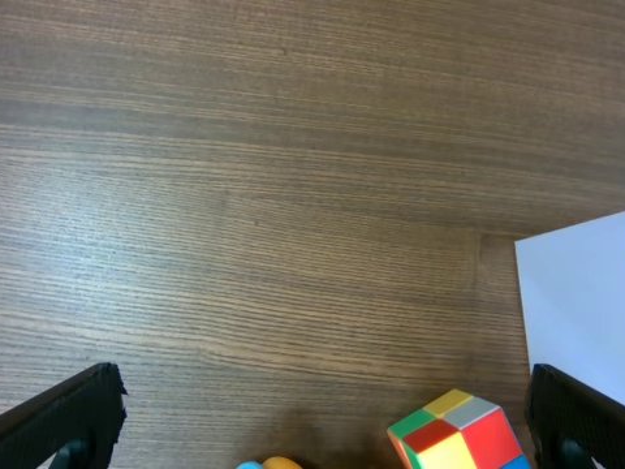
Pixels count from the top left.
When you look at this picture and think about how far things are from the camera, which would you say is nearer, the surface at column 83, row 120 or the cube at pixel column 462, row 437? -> The cube at pixel column 462, row 437 sits closer.
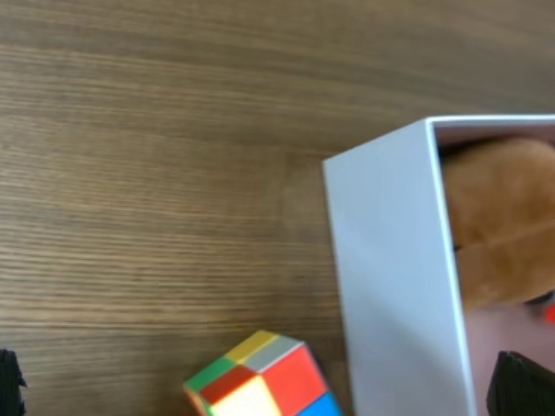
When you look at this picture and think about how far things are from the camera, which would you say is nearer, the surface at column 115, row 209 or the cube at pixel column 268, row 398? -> The cube at pixel column 268, row 398 sits closer.
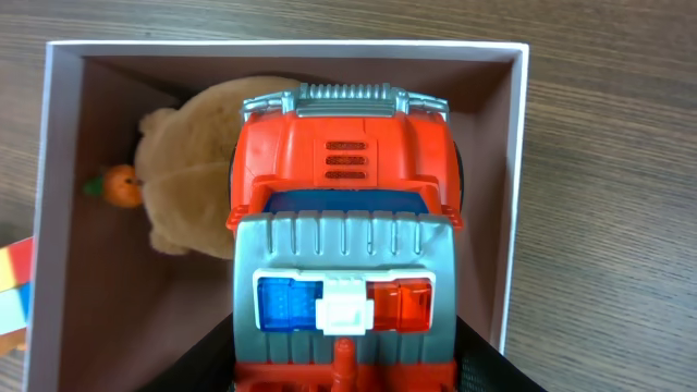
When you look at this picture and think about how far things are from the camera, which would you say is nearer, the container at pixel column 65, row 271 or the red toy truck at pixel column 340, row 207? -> The red toy truck sits closer.
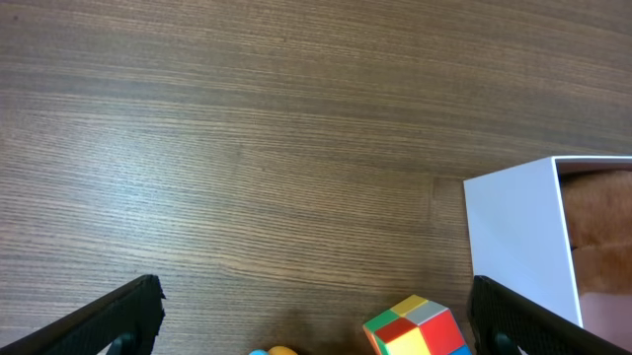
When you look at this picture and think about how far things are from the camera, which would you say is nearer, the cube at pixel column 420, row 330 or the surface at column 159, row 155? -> The cube at pixel column 420, row 330 sits closer.
